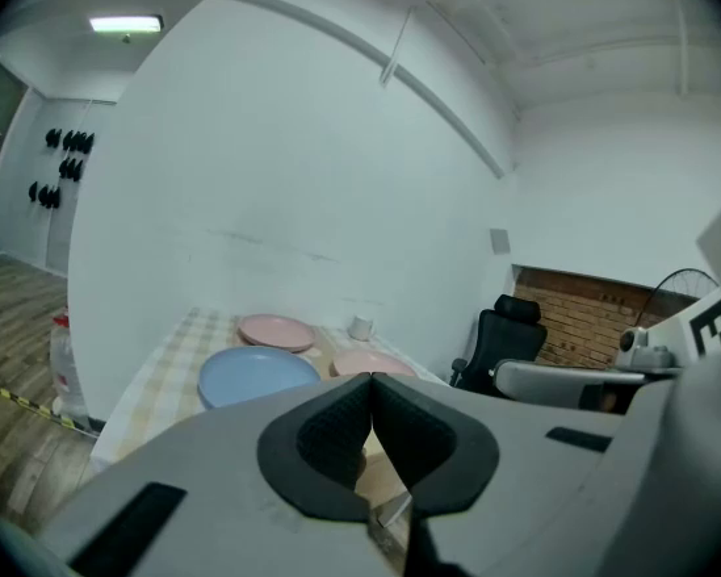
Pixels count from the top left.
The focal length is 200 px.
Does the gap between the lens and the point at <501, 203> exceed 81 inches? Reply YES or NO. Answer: NO.
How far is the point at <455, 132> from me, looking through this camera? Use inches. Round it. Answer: 40
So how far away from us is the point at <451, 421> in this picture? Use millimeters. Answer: 58
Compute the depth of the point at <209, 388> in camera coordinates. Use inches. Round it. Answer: 11
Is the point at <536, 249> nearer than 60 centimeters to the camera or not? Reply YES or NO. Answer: NO.
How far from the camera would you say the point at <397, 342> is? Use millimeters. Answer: 1098
